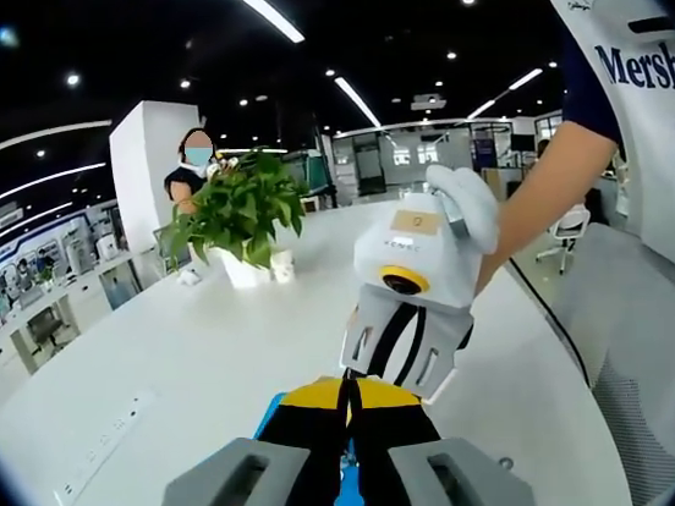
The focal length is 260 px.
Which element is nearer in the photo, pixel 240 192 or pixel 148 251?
pixel 240 192

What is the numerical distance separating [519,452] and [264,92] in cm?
455.7

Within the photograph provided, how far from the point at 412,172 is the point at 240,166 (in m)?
5.143

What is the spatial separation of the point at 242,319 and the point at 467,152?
19.172 feet

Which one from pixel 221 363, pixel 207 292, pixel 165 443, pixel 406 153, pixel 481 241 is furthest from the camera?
pixel 406 153

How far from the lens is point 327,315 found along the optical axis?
1.488ft

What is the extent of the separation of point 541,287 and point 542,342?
1.923 metres

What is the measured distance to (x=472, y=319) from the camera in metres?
0.153

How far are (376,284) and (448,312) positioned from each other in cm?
5.3

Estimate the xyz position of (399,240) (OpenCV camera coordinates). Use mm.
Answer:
(31, -7, 128)

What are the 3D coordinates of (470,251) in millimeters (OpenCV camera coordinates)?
(76, -2, 134)

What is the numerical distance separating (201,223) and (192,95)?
372.6 cm

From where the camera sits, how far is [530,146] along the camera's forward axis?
356.9 centimetres

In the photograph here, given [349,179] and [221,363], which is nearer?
[221,363]

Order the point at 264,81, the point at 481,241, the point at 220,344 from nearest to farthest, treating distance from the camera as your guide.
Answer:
the point at 481,241
the point at 220,344
the point at 264,81

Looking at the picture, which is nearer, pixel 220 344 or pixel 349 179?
pixel 220 344

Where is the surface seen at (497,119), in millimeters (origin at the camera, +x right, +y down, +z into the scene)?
(3621, -3144, 4528)

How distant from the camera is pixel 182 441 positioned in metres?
0.203

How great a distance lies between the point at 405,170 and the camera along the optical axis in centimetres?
516.8

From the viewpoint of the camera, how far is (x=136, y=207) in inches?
99.46

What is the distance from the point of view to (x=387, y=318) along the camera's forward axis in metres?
0.177

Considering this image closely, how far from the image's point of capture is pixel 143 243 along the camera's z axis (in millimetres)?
2649

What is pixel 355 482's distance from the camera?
15.2 cm
